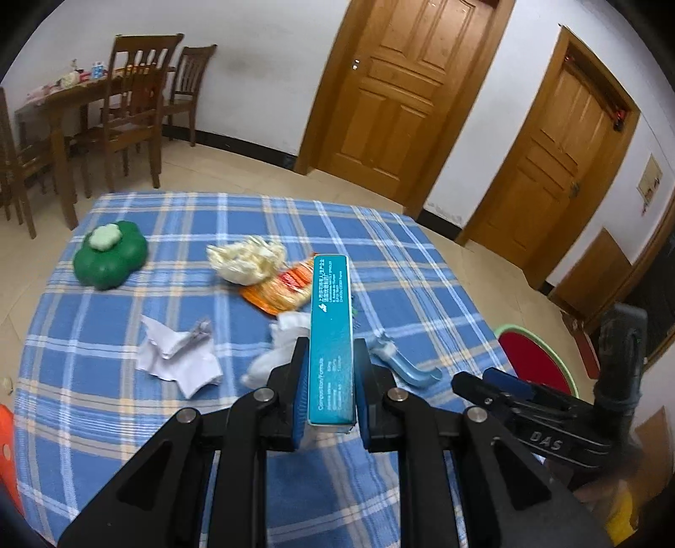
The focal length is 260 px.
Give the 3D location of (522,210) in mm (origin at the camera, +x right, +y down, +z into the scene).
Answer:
(1579, -575, 1701)

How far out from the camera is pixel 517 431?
0.101m

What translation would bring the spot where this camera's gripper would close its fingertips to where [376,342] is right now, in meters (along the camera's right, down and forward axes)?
(0.041, 0.026, 0.113)

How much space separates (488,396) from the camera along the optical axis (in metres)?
0.141

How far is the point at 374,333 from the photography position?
0.839 ft

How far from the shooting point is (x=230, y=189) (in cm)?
142.9

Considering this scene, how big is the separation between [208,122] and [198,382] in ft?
7.486

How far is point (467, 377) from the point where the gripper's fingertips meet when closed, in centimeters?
11.1

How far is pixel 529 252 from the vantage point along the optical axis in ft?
6.242

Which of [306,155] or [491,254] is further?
[491,254]

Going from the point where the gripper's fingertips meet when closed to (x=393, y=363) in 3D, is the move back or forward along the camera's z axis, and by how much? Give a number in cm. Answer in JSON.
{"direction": "forward", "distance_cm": 9.7}

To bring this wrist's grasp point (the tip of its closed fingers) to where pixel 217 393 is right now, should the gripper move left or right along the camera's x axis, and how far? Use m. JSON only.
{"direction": "left", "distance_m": 0.088}

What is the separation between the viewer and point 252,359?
19.9 cm

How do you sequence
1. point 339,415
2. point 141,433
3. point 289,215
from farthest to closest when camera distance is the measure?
point 289,215, point 141,433, point 339,415

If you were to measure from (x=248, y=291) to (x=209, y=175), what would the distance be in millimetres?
1628

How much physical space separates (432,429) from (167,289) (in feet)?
0.812

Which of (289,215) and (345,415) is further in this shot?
(289,215)

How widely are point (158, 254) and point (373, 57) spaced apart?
6.363ft

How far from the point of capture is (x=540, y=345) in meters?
0.380

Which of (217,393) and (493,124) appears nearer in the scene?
(217,393)

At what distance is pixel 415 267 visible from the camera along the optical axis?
14.33 inches

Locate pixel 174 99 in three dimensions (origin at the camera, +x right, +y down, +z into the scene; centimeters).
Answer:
(-138.4, -155.2, 150.9)

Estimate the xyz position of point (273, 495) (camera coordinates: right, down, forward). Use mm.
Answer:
(-42, 147, 127)

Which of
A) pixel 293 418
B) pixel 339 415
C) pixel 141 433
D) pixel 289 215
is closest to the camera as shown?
pixel 293 418

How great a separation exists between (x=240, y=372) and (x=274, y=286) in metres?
0.085

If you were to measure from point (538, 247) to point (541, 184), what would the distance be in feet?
2.044

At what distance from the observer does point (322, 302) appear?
12.7 centimetres
